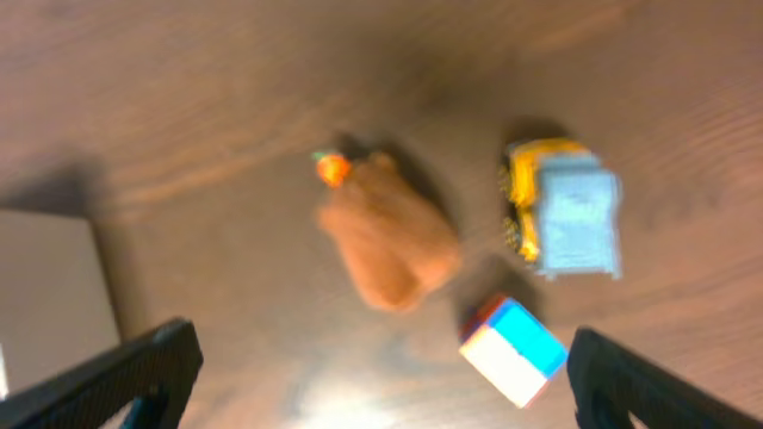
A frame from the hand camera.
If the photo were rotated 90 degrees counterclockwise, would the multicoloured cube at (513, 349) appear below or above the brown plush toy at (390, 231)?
Above.
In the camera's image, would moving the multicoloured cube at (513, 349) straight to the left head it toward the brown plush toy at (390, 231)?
Yes.
